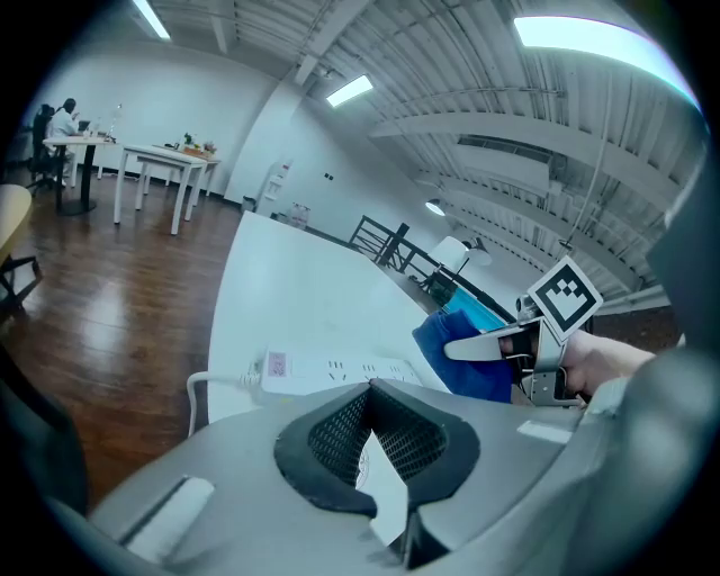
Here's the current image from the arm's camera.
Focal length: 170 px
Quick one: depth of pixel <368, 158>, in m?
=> 3.189 metres.
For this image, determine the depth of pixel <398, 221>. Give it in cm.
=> 445.1 centimetres.
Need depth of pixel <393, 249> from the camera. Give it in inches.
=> 124.5 inches.
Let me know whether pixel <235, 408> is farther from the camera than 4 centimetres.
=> Yes.
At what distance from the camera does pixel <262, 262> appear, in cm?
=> 29.0 centimetres.
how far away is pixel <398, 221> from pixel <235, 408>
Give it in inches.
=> 193.3 inches.
